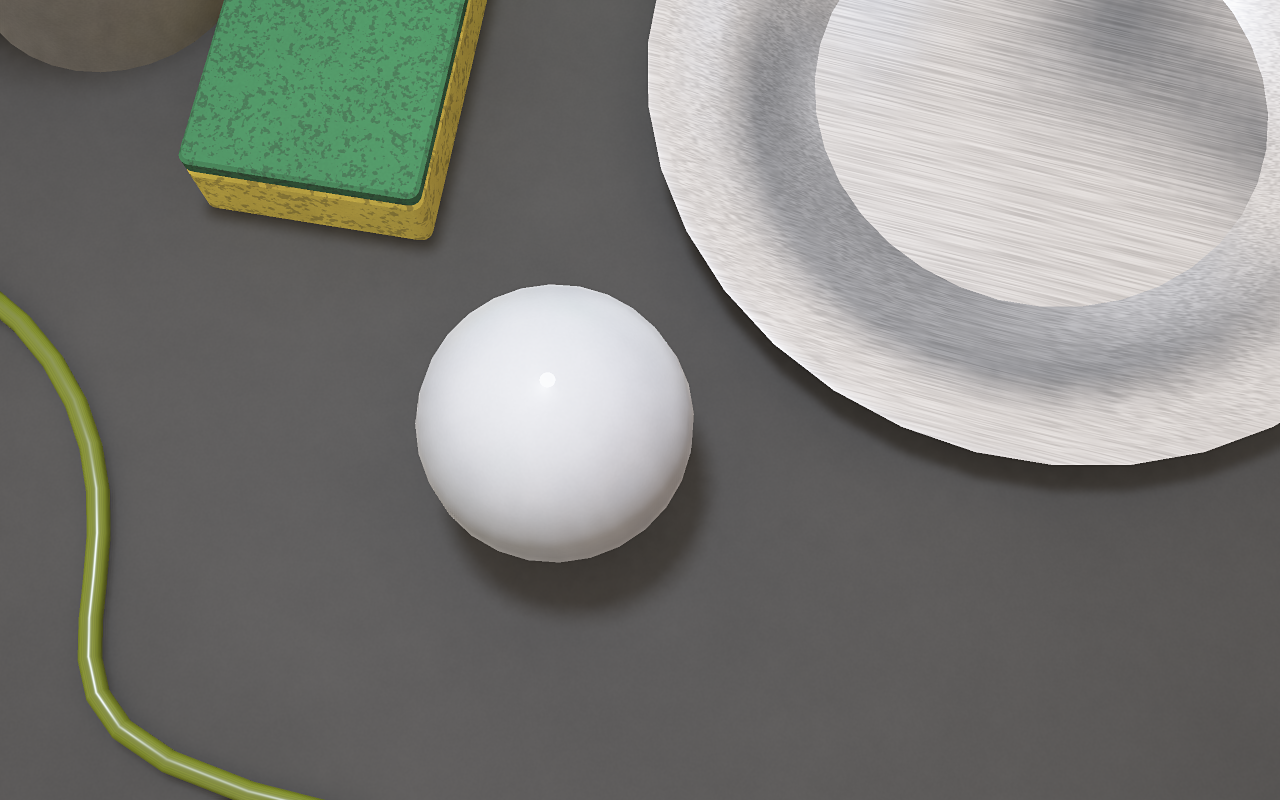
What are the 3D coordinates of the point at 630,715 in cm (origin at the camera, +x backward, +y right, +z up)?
(-35.9, -0.2, -7.9)

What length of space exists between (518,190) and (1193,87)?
0.19 m

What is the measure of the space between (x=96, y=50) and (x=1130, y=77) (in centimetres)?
29.2

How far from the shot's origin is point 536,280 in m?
0.39

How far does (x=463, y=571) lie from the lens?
0.37m

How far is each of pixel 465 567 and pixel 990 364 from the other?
0.480 feet

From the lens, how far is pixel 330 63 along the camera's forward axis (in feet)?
1.25

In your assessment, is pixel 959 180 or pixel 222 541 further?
pixel 959 180

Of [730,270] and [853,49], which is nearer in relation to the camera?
[730,270]

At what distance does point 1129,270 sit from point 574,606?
0.576 ft

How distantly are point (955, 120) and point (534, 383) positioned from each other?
0.16 meters

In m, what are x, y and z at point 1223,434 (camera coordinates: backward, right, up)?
(-0.364, 0.148, -0.009)

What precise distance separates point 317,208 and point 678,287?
0.10 m

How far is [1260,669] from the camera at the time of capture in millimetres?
362

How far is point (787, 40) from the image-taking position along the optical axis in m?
0.41

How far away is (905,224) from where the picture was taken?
39.5 centimetres

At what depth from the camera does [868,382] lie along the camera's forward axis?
36.9 centimetres

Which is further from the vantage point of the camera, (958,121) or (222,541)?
(958,121)

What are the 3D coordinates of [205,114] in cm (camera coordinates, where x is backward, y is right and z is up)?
(-37.6, -11.4, 7.5)

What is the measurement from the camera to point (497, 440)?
31.5cm

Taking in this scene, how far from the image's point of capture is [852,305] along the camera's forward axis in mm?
379
